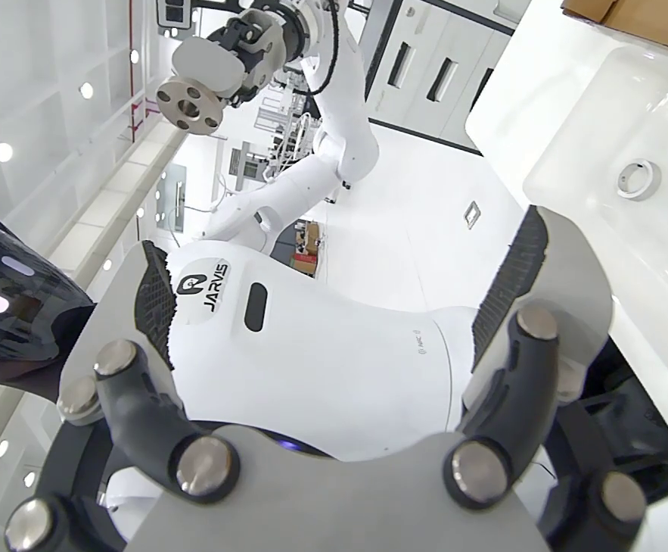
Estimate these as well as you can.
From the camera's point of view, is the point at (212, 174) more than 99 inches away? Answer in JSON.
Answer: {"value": true}
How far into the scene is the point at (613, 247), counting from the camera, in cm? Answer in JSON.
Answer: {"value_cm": 43.3}
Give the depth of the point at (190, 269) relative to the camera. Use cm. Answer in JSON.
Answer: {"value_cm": 44.2}
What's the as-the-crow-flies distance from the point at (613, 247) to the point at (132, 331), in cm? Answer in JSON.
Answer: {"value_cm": 52.5}
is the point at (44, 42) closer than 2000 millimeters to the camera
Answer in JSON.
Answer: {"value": false}
